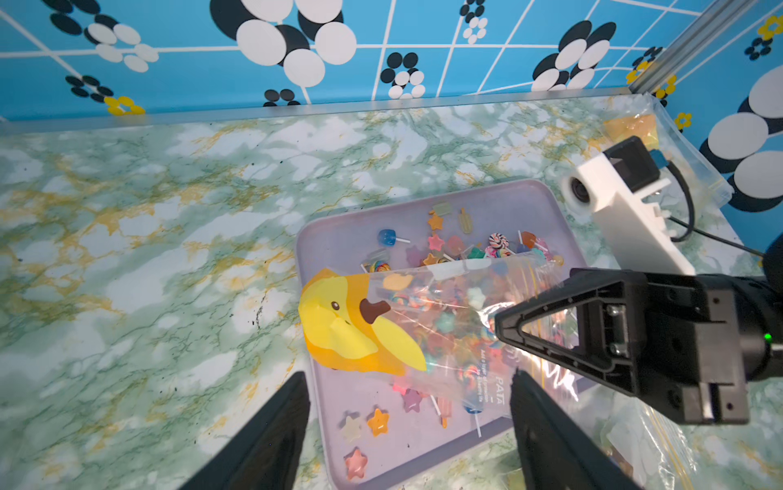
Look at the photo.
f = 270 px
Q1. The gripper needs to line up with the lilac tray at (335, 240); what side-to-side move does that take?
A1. 3.4 in left

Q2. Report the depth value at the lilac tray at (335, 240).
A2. 13.6 in

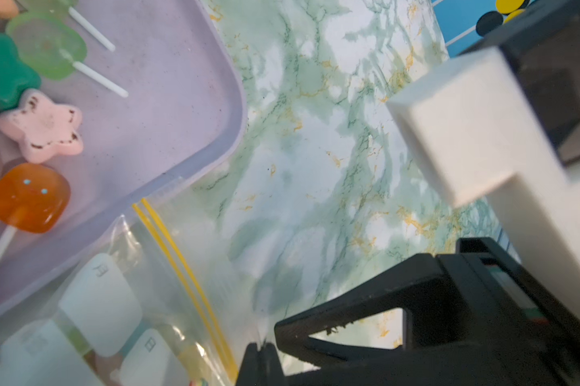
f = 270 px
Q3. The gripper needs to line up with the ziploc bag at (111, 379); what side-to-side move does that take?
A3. 1.6 in left

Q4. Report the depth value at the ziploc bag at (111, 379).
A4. 3.1 in

